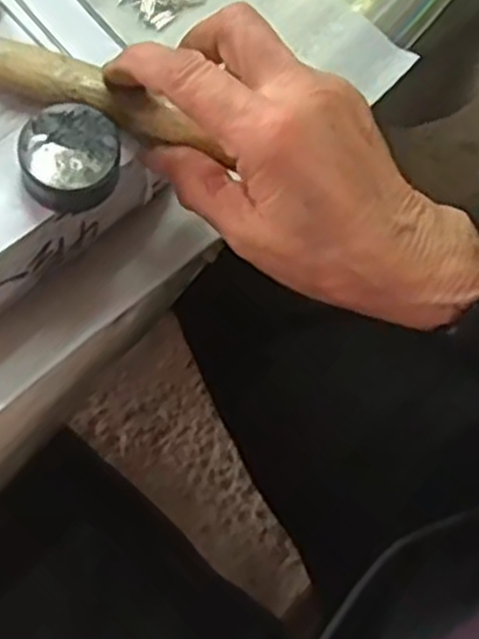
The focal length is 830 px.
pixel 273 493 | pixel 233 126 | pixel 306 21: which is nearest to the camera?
pixel 233 126

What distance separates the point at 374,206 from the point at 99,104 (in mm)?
112

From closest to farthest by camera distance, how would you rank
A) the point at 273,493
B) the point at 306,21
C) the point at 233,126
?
the point at 233,126
the point at 306,21
the point at 273,493

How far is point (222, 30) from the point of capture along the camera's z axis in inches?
11.63

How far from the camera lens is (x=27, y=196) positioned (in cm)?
30.9

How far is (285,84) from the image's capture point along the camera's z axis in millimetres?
283

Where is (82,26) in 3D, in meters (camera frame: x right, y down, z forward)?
(-0.067, -0.125, 0.337)

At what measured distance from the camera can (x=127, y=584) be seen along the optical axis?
17.25 inches

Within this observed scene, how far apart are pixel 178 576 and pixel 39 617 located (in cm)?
7.2

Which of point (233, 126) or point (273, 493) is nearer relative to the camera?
point (233, 126)

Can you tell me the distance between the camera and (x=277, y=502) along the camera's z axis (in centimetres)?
48.7

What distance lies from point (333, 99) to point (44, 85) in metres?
0.112

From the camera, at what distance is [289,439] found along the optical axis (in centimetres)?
49.0

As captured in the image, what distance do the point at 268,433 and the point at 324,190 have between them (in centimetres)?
24.2

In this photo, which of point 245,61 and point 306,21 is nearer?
point 245,61

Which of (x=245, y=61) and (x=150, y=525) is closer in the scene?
(x=245, y=61)

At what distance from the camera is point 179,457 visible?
2.980ft

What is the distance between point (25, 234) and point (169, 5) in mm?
180

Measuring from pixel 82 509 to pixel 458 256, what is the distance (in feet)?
0.836

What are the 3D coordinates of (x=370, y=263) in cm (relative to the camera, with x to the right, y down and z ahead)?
(4.5, -2.0, 29.0)

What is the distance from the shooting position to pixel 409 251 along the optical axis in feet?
0.960

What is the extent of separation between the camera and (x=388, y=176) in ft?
0.985

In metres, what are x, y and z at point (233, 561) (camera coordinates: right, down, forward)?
(-0.009, 0.239, 0.876)
